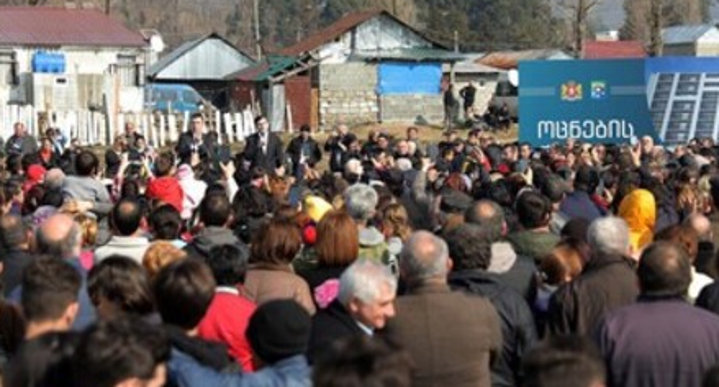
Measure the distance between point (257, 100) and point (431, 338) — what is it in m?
47.1

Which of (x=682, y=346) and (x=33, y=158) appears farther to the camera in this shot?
(x=33, y=158)

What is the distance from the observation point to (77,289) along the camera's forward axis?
6.06m

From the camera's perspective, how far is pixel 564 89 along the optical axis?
2938 centimetres

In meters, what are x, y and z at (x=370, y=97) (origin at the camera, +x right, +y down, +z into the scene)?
(0.39, -3.23, 51.21)

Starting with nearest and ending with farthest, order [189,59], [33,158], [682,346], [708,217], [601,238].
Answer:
[682,346]
[601,238]
[708,217]
[33,158]
[189,59]

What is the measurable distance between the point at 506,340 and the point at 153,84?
50.7 metres

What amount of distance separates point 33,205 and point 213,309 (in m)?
7.14

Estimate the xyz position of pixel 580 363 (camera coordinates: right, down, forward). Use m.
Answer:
(0.69, 0.53, 4.71)

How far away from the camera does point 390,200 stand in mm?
10717

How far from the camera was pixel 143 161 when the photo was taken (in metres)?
21.8

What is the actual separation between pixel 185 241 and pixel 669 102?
19162 millimetres

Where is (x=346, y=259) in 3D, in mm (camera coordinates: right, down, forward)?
(-73, 372, 8507)

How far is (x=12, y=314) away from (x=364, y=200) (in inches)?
152

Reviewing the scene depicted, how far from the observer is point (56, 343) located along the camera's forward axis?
5258 millimetres

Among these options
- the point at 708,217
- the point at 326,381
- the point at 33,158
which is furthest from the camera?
the point at 33,158

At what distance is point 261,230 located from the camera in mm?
8356

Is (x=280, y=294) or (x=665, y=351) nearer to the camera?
(x=665, y=351)

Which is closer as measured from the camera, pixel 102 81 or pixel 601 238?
pixel 601 238

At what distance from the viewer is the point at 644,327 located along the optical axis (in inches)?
259

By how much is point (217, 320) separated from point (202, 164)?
1279 cm

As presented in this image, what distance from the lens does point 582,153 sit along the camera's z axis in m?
19.7

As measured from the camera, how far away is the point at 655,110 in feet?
93.4
